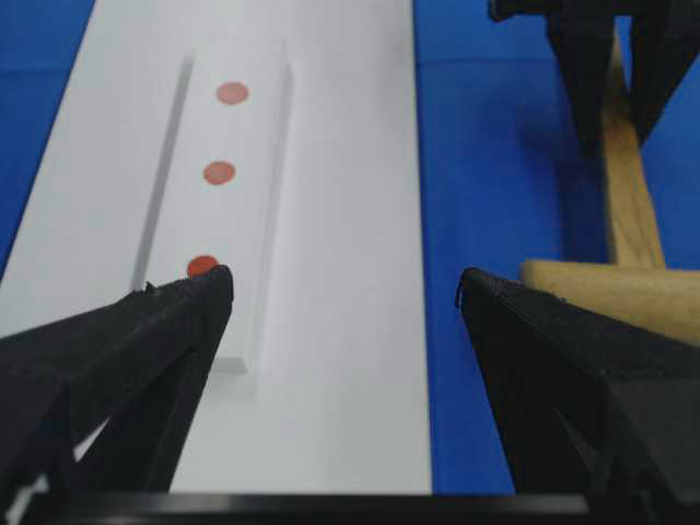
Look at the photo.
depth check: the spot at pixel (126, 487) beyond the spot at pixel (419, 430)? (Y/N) N.
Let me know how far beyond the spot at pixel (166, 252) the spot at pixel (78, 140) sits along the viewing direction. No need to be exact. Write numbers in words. Three inches.
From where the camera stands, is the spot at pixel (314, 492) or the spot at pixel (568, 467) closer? The spot at pixel (568, 467).
